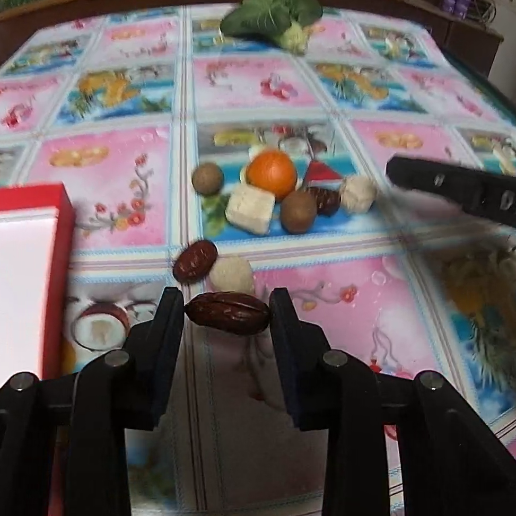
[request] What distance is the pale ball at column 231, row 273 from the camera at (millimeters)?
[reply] Roughly 168 millimeters.
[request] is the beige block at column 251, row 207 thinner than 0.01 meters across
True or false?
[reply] False.
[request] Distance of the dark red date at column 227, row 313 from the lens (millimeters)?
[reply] Roughly 114 millimeters.
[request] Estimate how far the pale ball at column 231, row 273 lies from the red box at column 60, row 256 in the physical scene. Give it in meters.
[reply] Roughly 0.098 meters.
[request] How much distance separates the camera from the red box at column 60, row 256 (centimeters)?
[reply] Roughly 16.9 centimeters.
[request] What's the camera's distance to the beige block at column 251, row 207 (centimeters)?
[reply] Roughly 19.1 centimeters.
